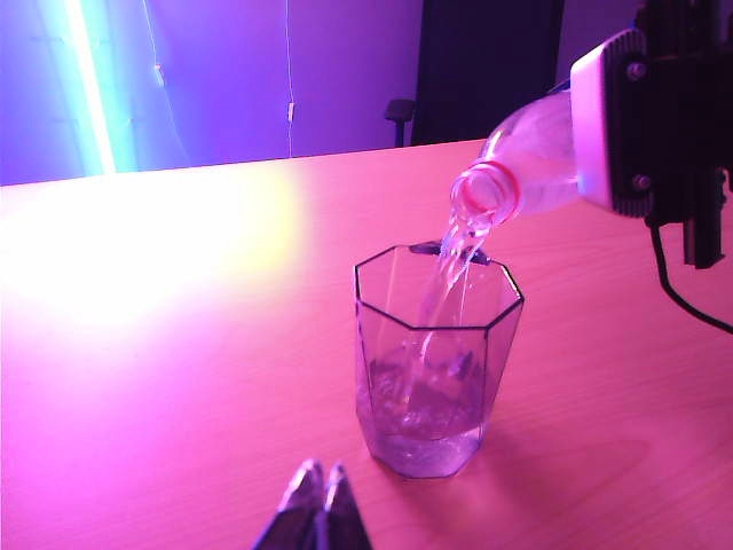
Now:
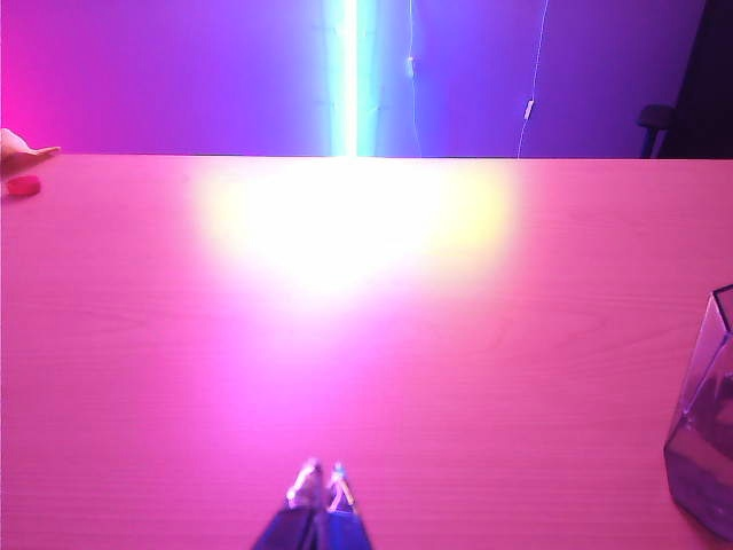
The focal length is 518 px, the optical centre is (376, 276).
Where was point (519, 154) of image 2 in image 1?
[290, 153]
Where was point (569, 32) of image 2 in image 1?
[313, 35]
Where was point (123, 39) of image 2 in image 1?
out of view
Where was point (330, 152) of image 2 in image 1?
[83, 172]
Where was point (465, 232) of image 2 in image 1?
[199, 243]
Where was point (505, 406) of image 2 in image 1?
[227, 411]
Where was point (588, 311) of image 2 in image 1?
[313, 300]
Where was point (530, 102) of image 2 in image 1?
[291, 104]
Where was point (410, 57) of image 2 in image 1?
[157, 66]
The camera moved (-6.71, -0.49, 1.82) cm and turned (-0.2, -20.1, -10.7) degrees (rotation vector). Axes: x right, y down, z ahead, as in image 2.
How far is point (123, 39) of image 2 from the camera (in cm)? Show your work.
In image 1: out of view, so can't triangulate
Depth ≈ 169.2 cm
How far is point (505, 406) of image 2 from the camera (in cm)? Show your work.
In image 1: (227, 411)
Lens distortion: small
Corrected for the turn = (227, 411) rotated by (0.2, 20.1, 10.7) degrees = (391, 391)
Parallax in x = 391 - 505 = -114 px
Pixels from centre = 391 - 376 = 15 px
Depth = (focal length * move right - pixels from centre * move ahead) / parallax = (518 * (-6.71) - 15 * 1.82) / (-114) = (-3475.78 - 27.3) / (-114) = -3503.08 / (-114) = 30.7 cm
